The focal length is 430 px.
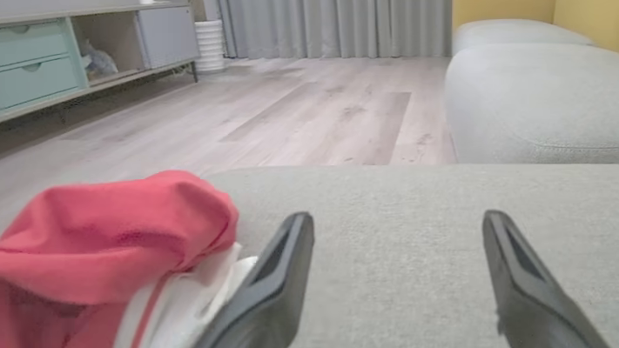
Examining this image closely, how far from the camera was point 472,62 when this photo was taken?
1.244 metres

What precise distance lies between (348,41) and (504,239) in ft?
12.554

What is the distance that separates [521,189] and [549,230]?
8.2cm

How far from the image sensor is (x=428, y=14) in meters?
3.460

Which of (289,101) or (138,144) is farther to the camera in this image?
(289,101)

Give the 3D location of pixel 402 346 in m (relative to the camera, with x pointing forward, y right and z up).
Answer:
(0.218, 0.049, -0.092)

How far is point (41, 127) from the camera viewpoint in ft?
7.468

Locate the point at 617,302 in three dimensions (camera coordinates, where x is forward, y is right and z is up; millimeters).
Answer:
(214, 176, -74)

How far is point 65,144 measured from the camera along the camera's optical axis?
1.970 m

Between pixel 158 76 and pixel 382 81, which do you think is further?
pixel 158 76

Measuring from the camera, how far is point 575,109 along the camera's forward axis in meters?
0.650

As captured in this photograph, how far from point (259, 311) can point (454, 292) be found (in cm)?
20.2

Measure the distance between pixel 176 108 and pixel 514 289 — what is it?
2489 mm

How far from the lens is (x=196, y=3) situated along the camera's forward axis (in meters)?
3.286

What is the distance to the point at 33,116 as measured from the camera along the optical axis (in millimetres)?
2380

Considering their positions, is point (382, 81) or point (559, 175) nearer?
point (559, 175)

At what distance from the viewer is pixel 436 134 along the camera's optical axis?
1.689 metres

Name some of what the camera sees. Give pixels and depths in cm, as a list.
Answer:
- low cabinet (11, 69): 185.7 cm
